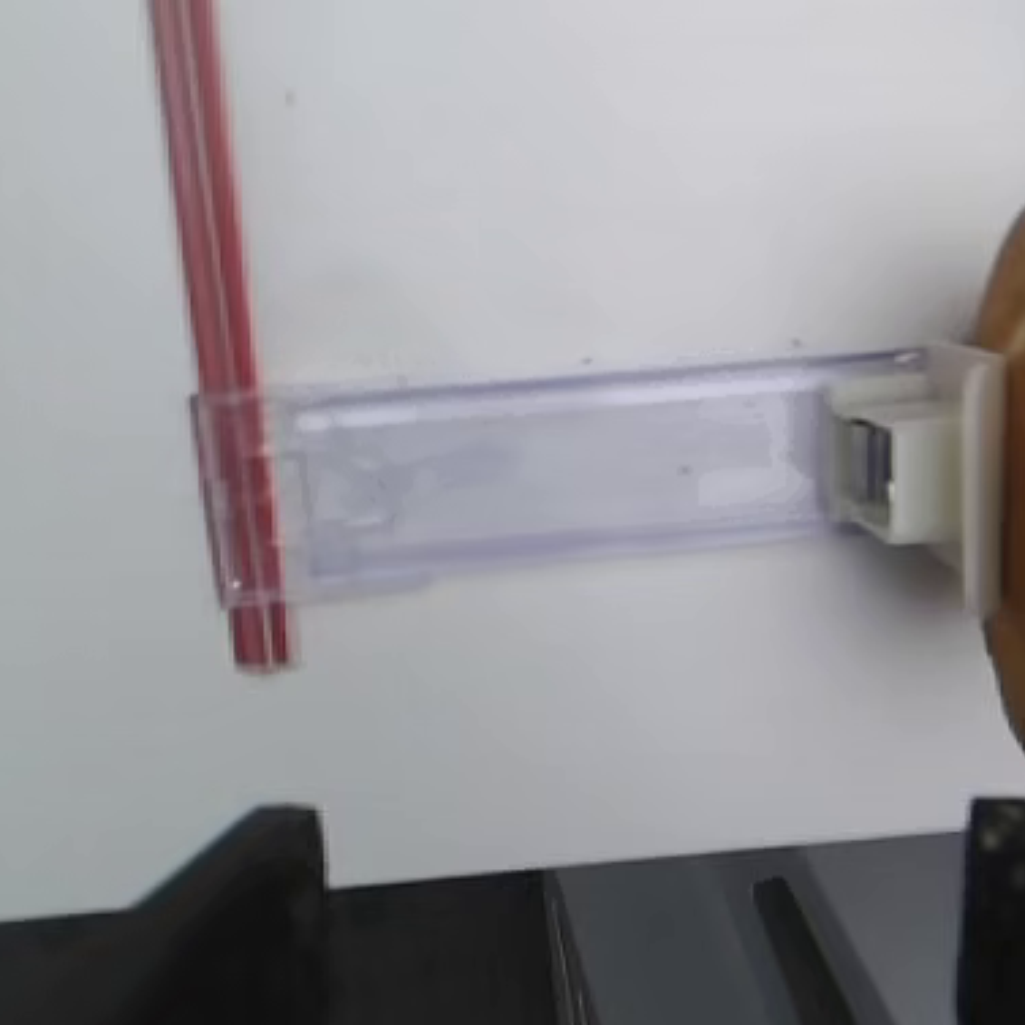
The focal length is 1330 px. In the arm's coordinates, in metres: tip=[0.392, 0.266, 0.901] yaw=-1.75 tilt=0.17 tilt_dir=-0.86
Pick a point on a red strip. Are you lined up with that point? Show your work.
Red strip: at (237, 447)
Going straight down, the gripper lands at: (559, 563)
Offset right in the picture ~ -0.058 m
Offset up in the picture ~ 0.023 m
Picture right, in the arm's axes = (cos(yaw), sin(yaw)) = (cos(-1.75), sin(-1.75)) = (-0.178, -0.984)
Picture up, in the arm's axes = (-sin(yaw), cos(yaw)) = (0.984, -0.178)
Move = offset right * picture right + offset up * picture up = -0.058 * (-0.178, -0.984) + 0.023 * (0.984, -0.178) = (0.033, 0.053) m
Target = tip + move = (0.392, 0.266) + (0.033, 0.053) = (0.425, 0.319) m
Distance to move = sqrt(0.033**2 + 0.053**2) = 0.062 m
Lined up (within 0.02 m)? 0.062 >= 0.02, so no
